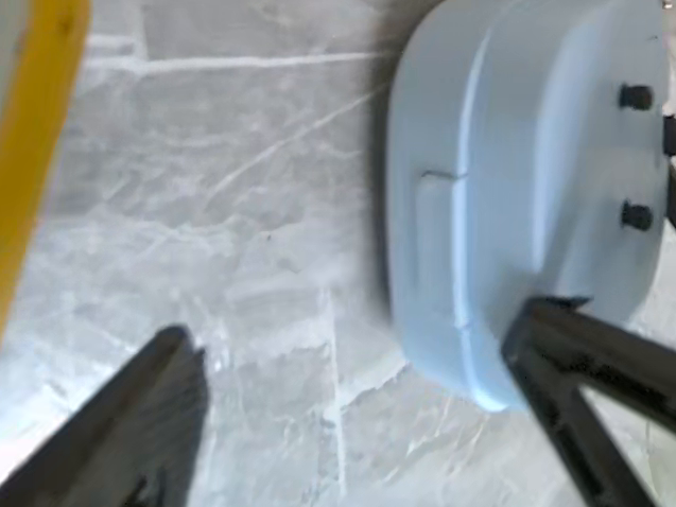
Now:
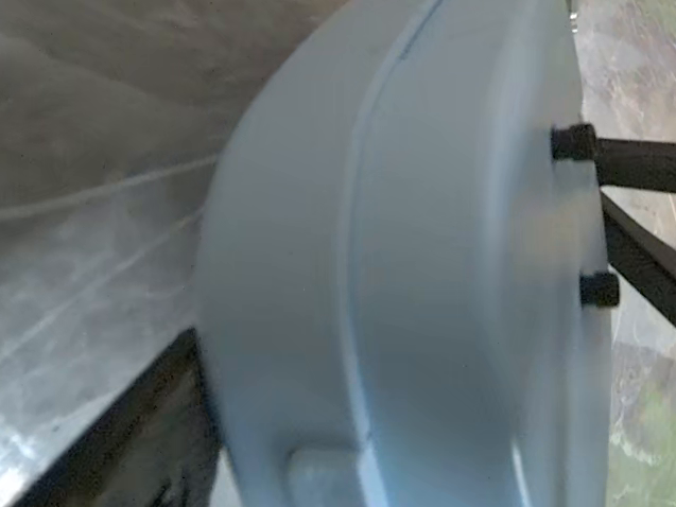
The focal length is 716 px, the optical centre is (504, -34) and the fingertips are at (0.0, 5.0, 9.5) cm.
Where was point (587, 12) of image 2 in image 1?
out of view
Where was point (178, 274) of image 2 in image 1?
[354, 140]
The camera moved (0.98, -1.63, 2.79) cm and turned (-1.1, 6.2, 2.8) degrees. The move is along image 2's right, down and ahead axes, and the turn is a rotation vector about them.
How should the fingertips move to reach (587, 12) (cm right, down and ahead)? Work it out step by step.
Match in image 1: out of view, so can't triangulate
Depth ≈ 30.8 cm
Right of the camera = (x − centre x) × depth / focal length = (587 − 504) × 30.8 / 716 = 3.6 cm
Down from the camera = (y − centre y) × depth / focal length = (12 − (-34)) × 30.8 / 716 = 2.0 cm
From the fingertips = (right, down, depth) − fingertips = (3.6, 2.0, 30.8) − (0.0, 5.0, 9.5) = (3.6, -3.0, 21.3) cm
Between the fingers? no
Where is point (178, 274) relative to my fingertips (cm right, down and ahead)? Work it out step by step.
Match in image 1: (354, 140)
Lens distortion: small
With the camera's turn undone = (354, 140) rotated by (1.1, -6.2, -2.8) degrees = (281, 139)
Shift in y = 139 − 274 = -135 px
Pixels from centre = 139 − (-34) = 173 px
Depth = (focal length × move down − pixels from centre × move ahead) / shift = (716 × (-1.63) − 173 × 2.79) / (-135) = (-1167.08 − 482.67) / (-135) = -1649.75 / (-135) = 12.2 cm
Right of the camera ≈ -5.6 cm
Down from the camera ≈ 4.9 cm
From the fingertips = (right, down, depth) − fingertips = (-5.6, 4.9, 12.2) − (0.0, 5.0, 9.5) = (-5.6, -0.1, 2.7) cm
Between the fingers? no
